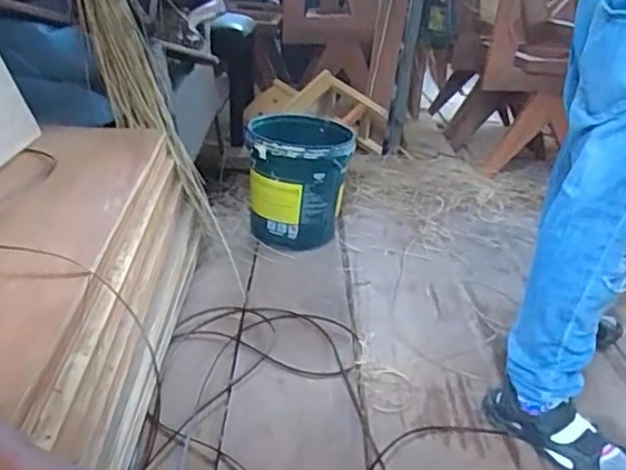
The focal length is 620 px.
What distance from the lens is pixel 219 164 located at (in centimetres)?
242.2

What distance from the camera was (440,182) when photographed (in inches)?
92.11

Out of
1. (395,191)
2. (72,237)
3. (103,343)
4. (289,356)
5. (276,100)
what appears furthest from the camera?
(276,100)

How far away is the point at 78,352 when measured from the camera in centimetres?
91.2

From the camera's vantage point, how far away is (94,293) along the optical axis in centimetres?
97.9

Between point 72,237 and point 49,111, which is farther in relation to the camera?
point 49,111

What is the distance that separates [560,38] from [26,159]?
2141 millimetres

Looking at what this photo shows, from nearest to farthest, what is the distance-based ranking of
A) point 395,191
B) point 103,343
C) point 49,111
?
1. point 103,343
2. point 49,111
3. point 395,191

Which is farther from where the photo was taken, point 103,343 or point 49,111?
point 49,111

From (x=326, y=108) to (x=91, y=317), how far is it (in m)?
1.877

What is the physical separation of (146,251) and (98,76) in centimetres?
63.7

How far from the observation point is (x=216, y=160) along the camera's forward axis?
2.432 meters

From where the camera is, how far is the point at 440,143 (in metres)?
2.895

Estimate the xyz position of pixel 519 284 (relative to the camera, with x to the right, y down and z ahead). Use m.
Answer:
(0.572, 0.137, 1.723)

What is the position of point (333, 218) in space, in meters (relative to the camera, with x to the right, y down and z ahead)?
(0.061, -0.048, 1.858)

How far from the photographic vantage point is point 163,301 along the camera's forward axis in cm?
137.3

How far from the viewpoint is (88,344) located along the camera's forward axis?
3.078ft

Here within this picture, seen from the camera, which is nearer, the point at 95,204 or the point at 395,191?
the point at 95,204

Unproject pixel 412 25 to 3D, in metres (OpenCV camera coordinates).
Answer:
(0.434, -0.914, 2.710)

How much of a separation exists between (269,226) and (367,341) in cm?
53.7

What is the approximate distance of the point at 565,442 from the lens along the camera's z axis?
43.83 inches

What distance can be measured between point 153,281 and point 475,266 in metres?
0.961

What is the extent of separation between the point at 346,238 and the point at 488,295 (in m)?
0.463
